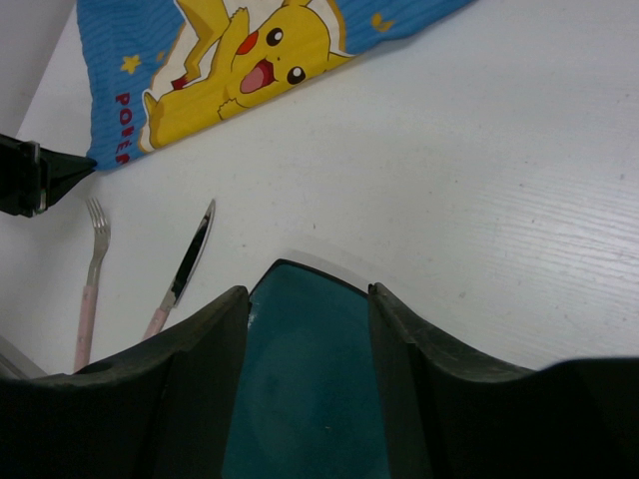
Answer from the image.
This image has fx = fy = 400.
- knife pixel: (185, 264)
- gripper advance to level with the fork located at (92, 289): 158 millimetres
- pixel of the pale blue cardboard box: not found
